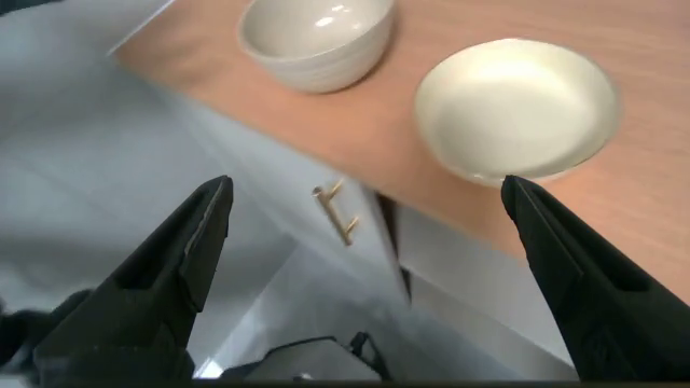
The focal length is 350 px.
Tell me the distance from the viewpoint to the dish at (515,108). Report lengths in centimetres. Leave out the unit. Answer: 30.0
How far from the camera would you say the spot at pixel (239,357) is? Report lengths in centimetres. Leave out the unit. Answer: 109.8
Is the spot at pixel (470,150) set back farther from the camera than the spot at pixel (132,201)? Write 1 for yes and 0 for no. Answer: 0
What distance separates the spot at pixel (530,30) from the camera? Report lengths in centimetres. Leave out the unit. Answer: 35.7
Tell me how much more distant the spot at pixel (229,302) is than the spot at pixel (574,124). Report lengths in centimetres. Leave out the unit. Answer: 69.8
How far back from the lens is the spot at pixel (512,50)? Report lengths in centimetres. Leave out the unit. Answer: 31.5
